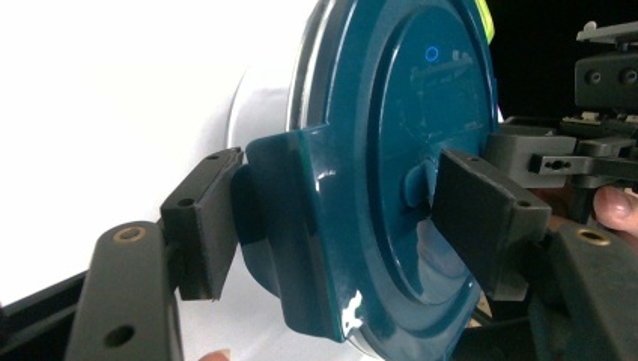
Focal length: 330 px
How far back from the lens is the point at (483, 91)? Answer: 6.2 inches.
How far back from the lens is the point at (328, 260)? Answer: 3.0 inches.
How far back from the lens is the point at (322, 280)? Answer: 3.1 inches.
How far back from the lens is the point at (94, 83)? Answer: 4.5 inches.
How far back from the lens is the point at (495, 185)? Answer: 3.0 inches.
How far back from the lens is the point at (154, 316)? Answer: 2.0 inches.
What depth would a depth sensor at the camera report for the point at (113, 45)? Answer: 4.8 inches.
